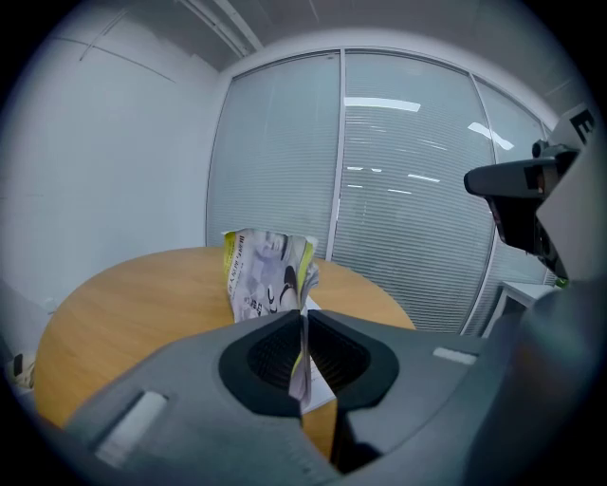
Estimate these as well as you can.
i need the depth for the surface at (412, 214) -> 67.6cm
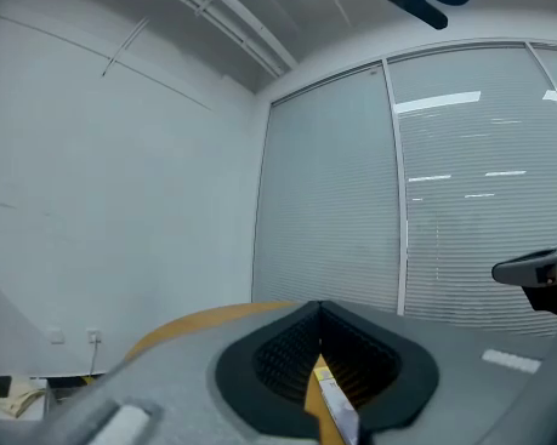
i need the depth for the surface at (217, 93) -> 150.2cm
